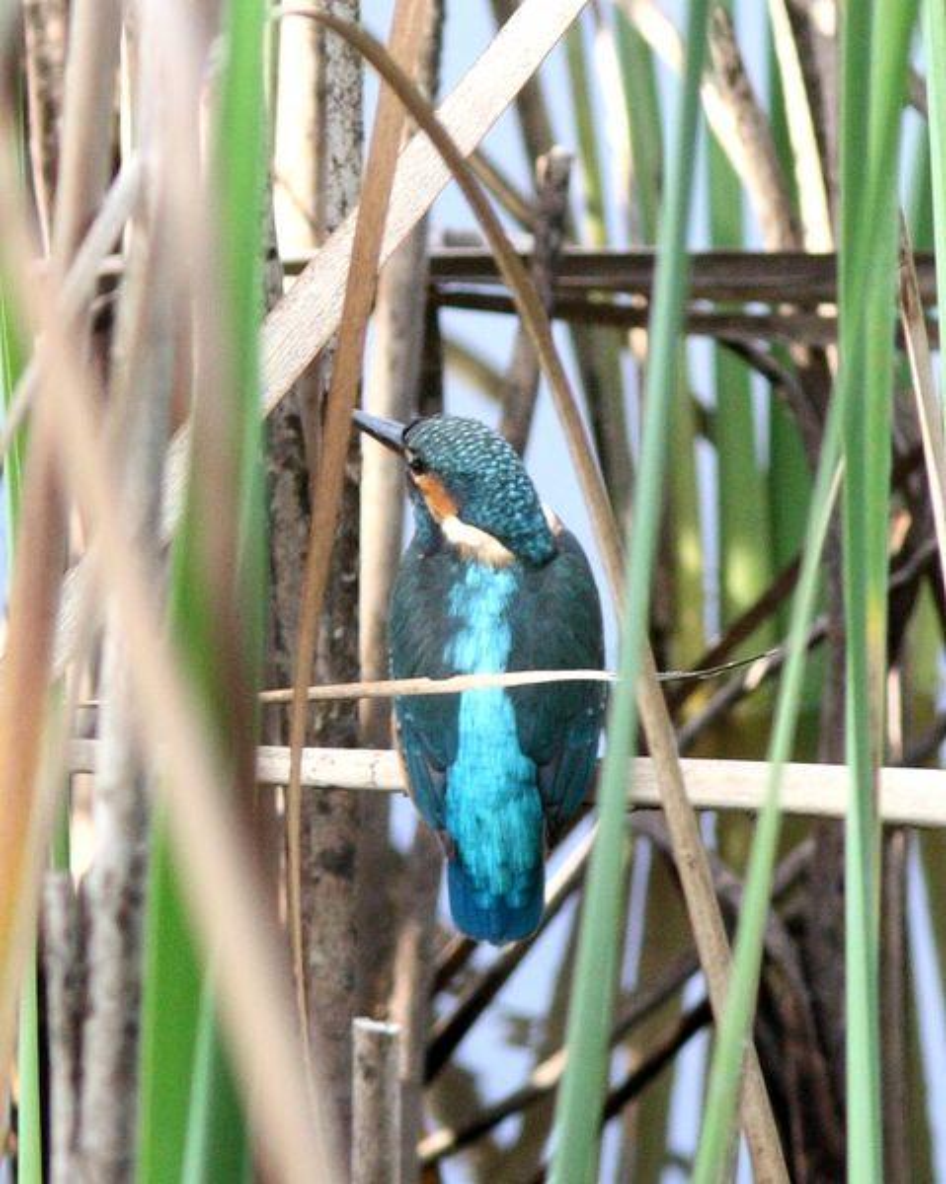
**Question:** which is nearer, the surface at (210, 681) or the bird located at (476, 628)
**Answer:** surface at (210, 681)

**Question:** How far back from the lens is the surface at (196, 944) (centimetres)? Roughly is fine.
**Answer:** 46

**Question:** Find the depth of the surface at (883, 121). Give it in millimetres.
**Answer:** 491

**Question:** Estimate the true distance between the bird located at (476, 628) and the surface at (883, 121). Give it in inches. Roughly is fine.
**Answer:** 14

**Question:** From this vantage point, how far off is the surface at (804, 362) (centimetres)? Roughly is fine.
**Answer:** 94

